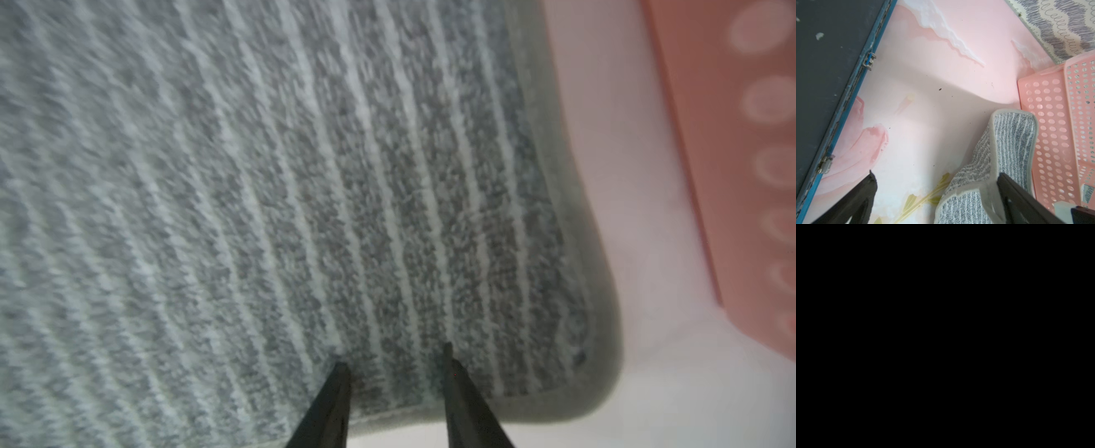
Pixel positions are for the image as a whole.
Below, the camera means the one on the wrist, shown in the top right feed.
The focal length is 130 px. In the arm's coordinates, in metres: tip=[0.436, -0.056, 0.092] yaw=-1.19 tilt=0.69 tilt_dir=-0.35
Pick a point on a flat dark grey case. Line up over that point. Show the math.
Flat dark grey case: at (798, 97)
Where the gripper would land: (907, 151)
Offset right in the image: about -0.089 m
Offset up in the image: about 0.058 m
Image right, in the arm's axes = (cos(yaw), sin(yaw)) = (cos(-1.19), sin(-1.19)) = (0.372, -0.928)
Image up, in the arm's axes = (-sin(yaw), cos(yaw)) = (0.928, 0.372)
Move = offset right * image right + offset up * image up = -0.089 * (0.372, -0.928) + 0.058 * (0.928, 0.372) = (0.021, 0.104) m
New position = tip + move = (0.436, -0.056) + (0.021, 0.104) = (0.457, 0.048) m
Distance to move = sqrt(0.021^2 + 0.104^2) = 0.106 m
Lined up already (within 0.02 m)? 0.106 >= 0.02, so no
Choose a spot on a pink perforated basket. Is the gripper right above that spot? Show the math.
Pink perforated basket: at (1051, 135)
Where the gripper would land: (907, 151)
Offset right in the image: about 0.277 m
Offset up in the image: about 0.004 m
Image right, in the arm's axes = (cos(yaw), sin(yaw)) = (cos(-1.19), sin(-1.19)) = (0.372, -0.928)
Image up, in the arm's axes = (-sin(yaw), cos(yaw)) = (0.928, 0.372)
Move = offset right * image right + offset up * image up = 0.277 * (0.372, -0.928) + 0.004 * (0.928, 0.372) = (0.107, -0.256) m
New position = tip + move = (0.436, -0.056) + (0.107, -0.256) = (0.543, -0.312) m
Distance to move = sqrt(0.107^2 + (-0.256)^2) = 0.277 m
Lined up (within 0.02 m)? 0.277 >= 0.02, so no
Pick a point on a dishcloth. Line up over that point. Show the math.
Dishcloth: at (1012, 139)
Where the gripper would land: (907, 151)
Offset right in the image: about 0.191 m
Offset up in the image: about 0.000 m
Image right, in the arm's axes = (cos(yaw), sin(yaw)) = (cos(-1.19), sin(-1.19)) = (0.372, -0.928)
Image up, in the arm's axes = (-sin(yaw), cos(yaw)) = (0.928, 0.372)
Move = offset right * image right + offset up * image up = 0.191 * (0.372, -0.928) + 0.000 * (0.928, 0.372) = (0.071, -0.177) m
New position = tip + move = (0.436, -0.056) + (0.071, -0.177) = (0.507, -0.233) m
Distance to move = sqrt(0.071^2 + (-0.177)^2) = 0.191 m
Lined up already (within 0.02 m)? 0.191 >= 0.02, so no
